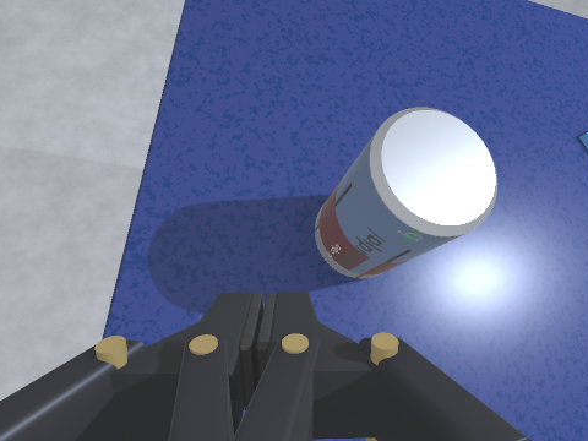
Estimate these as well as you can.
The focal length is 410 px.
The can seen at (407, 194) and the spot at (221, 37) are 23 centimetres apart.
The spot at (107, 245) and the spot at (101, 108) are 36 centimetres apart.
The spot at (234, 120) and the spot at (415, 31) are 20 centimetres apart.
